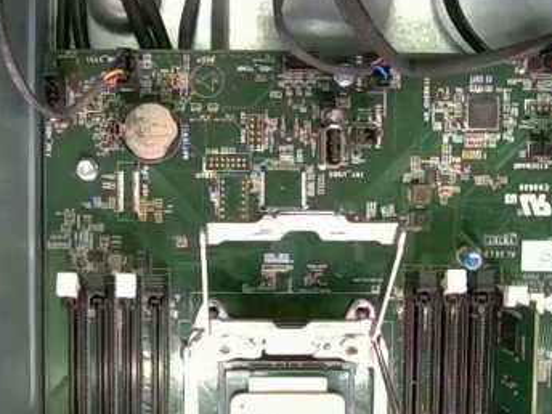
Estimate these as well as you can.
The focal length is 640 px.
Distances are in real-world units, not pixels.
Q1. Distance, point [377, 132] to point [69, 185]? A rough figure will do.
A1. About 5 inches.

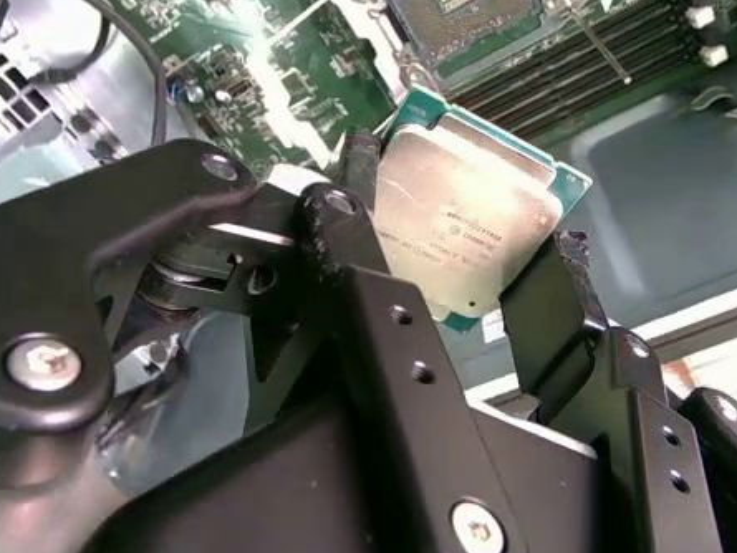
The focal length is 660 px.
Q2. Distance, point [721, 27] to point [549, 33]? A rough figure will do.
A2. About 3 inches.

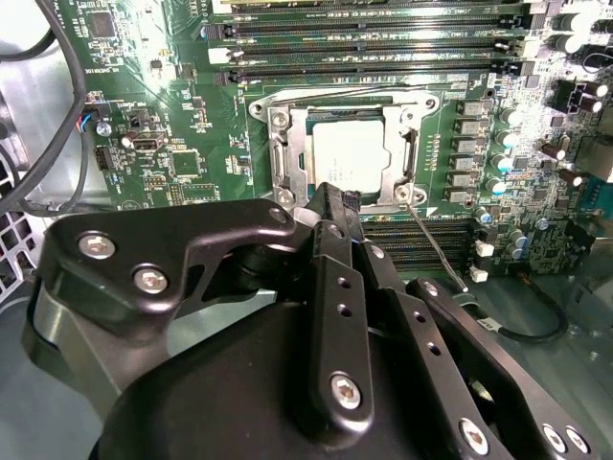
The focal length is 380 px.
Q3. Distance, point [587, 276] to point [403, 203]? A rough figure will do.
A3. About 5 inches.

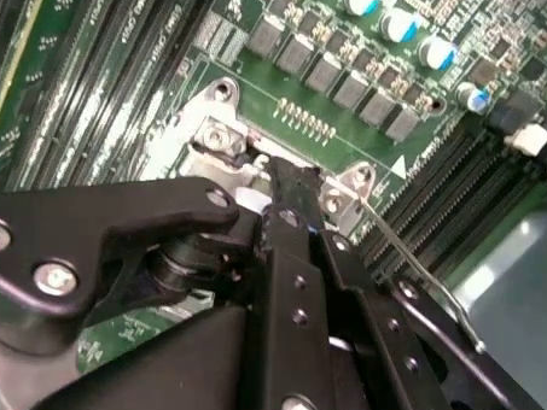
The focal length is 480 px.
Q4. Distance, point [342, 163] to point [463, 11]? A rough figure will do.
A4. About 2 inches.

